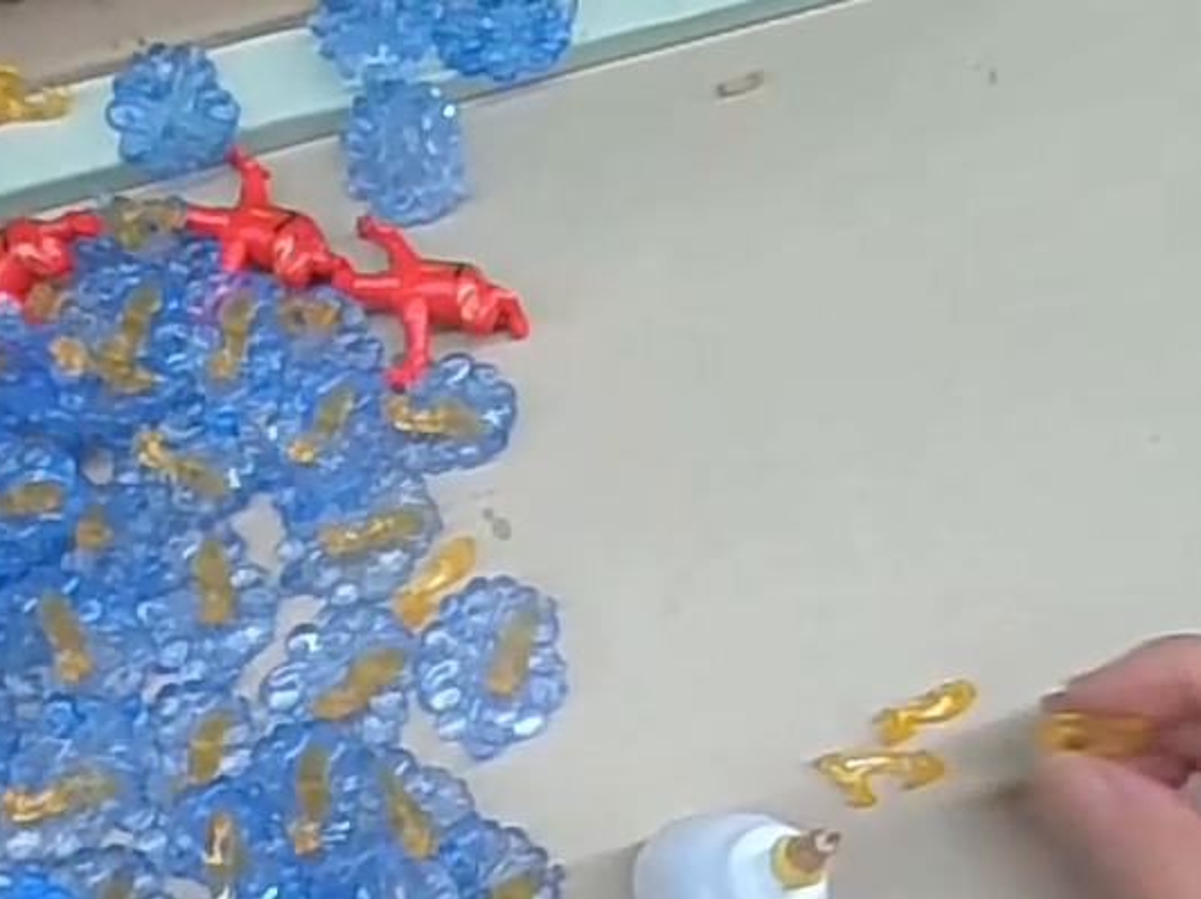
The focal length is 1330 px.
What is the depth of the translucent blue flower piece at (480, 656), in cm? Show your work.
Edge pixels: (487, 577), (487, 759)
Actual size ≈ 3.9 cm
Size in pixels = 759 - 577 = 182 px
Distance from the camera = focal length * actual size / size in pixels = 1330 * 3.9 / 182 = 28.5 cm
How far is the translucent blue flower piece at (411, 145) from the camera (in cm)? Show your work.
Edge pixels: (403, 81), (403, 226)
Actual size ≈ 3.7 cm
Size in pixels = 226 - 81 = 145 px
Distance from the camera = focal length * actual size / size in pixels = 1330 * 3.7 / 145 = 33.9 cm
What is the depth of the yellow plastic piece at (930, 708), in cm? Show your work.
Edge pixels: (873, 734), (977, 689)
Actual size ≈ 2.4 cm
Size in pixels = sqrt((977 - 873)^2 + (734 - 689)^2) = 113 px
Distance from the camera = focal length * actual size / size in pixels = 1330 * 2.4 / 113 = 28.2 cm
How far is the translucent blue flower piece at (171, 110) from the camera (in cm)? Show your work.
Edge pixels: (105, 110), (239, 110)
Actual size ≈ 3.4 cm
Size in pixels = 239 - 105 = 134 px
Distance from the camera = focal length * actual size / size in pixels = 1330 * 3.4 / 134 = 33.7 cm
